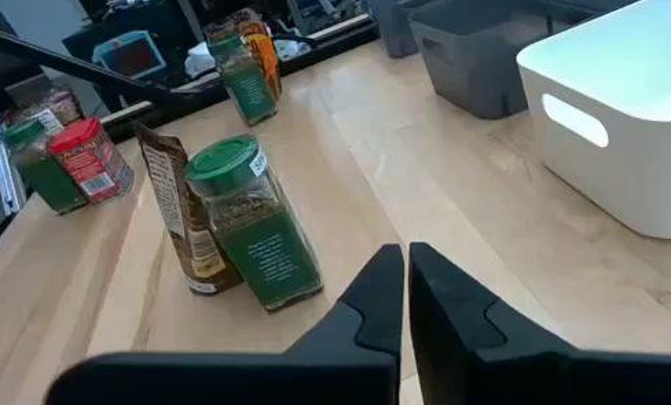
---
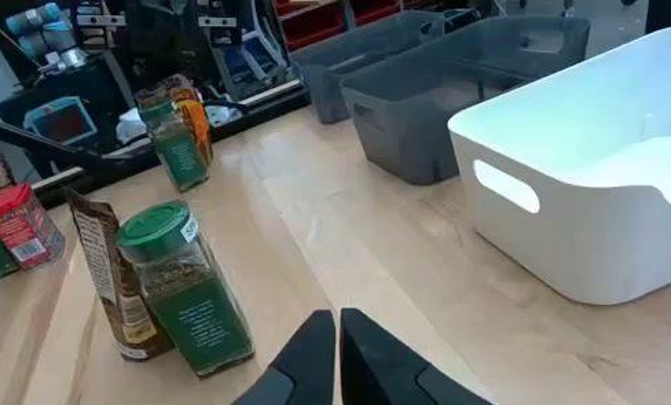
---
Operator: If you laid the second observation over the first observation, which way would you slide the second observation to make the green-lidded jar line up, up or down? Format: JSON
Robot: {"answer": "up"}
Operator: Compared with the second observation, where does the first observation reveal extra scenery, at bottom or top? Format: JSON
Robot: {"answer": "bottom"}
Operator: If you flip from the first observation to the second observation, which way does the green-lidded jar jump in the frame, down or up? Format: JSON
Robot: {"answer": "down"}
